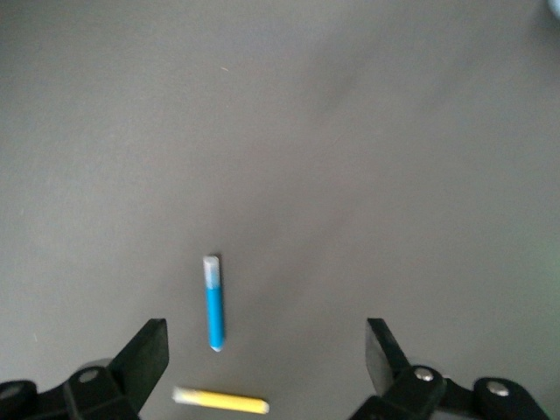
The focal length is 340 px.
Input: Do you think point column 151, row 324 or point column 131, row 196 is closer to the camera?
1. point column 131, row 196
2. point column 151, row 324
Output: 2
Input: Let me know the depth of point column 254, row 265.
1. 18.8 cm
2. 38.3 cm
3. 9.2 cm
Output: 2
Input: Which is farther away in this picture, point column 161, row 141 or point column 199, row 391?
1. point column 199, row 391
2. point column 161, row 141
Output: 1
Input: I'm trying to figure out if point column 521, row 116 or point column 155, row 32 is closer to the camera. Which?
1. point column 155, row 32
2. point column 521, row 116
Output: 1
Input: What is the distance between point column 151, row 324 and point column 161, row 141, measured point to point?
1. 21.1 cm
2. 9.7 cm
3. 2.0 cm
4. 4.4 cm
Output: 1
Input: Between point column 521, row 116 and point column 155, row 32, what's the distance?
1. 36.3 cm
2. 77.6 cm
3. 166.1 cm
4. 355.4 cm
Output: 1
